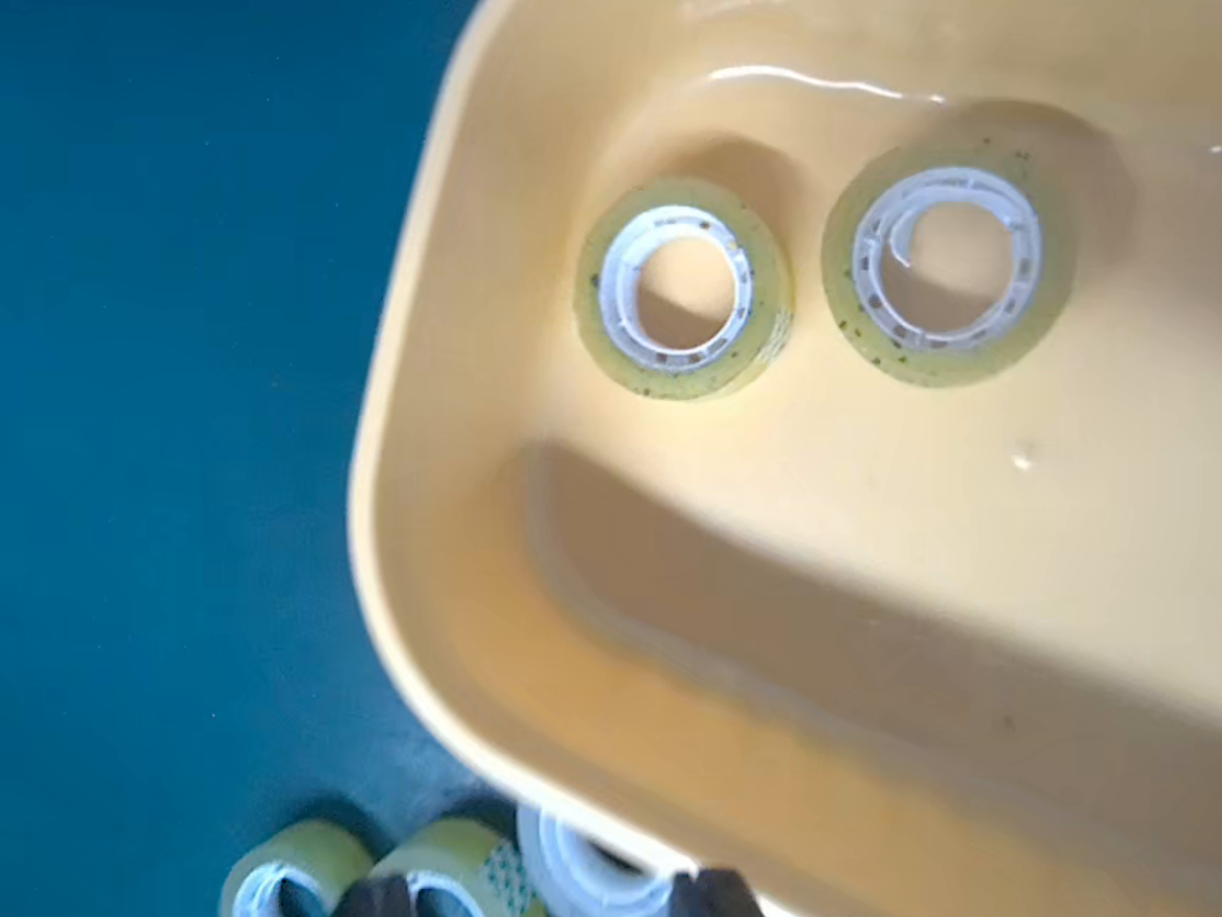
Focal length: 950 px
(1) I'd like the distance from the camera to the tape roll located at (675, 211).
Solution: About 19.9 cm
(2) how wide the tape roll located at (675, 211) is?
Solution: About 4.4 cm
